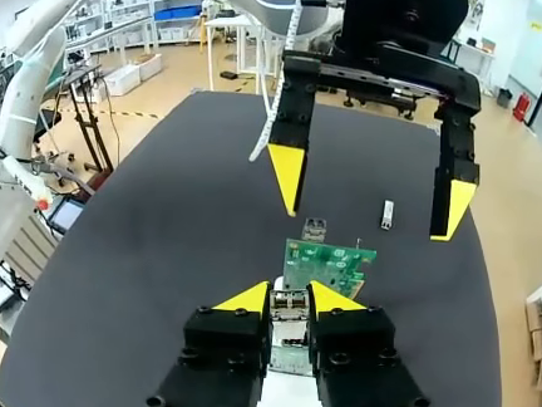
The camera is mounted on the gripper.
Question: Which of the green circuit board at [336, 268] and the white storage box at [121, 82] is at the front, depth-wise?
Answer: The green circuit board

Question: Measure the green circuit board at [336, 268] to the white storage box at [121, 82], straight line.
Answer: Approximately 314.5 centimeters

